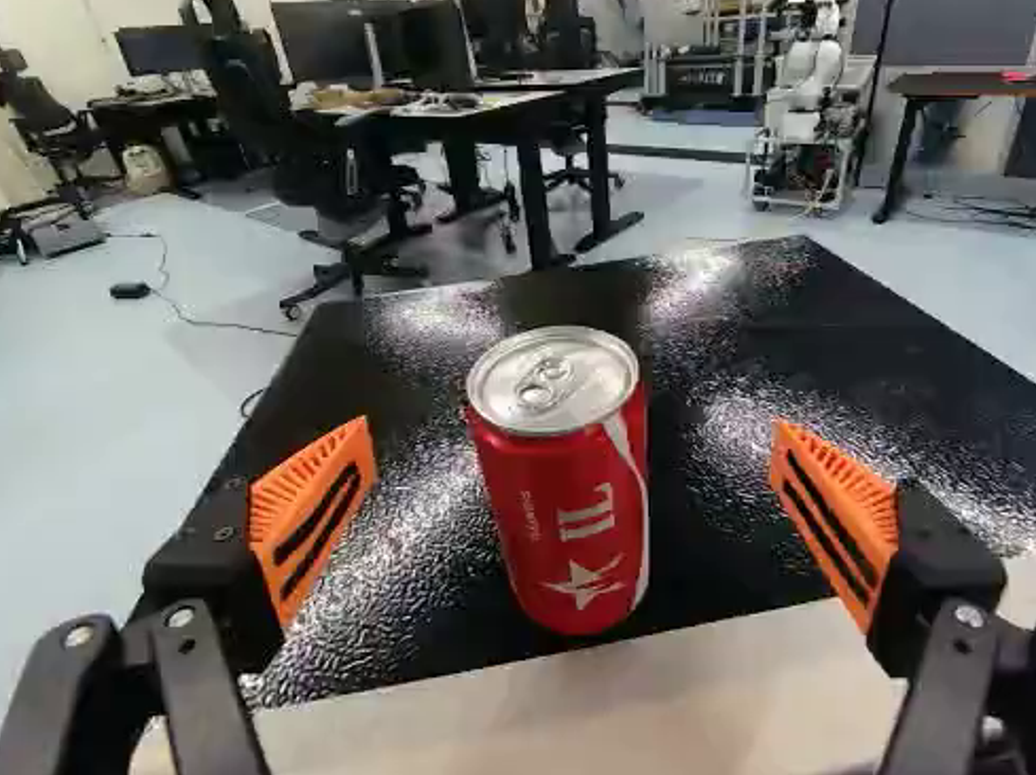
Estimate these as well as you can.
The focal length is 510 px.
With the gripper opened to 26mm, will the red can fit between the fingers? Return a boolean. -> false
Tell me the actual length of the red can. -> about 115mm
Could you estimate how far the red can is from the camera? -> about 153mm
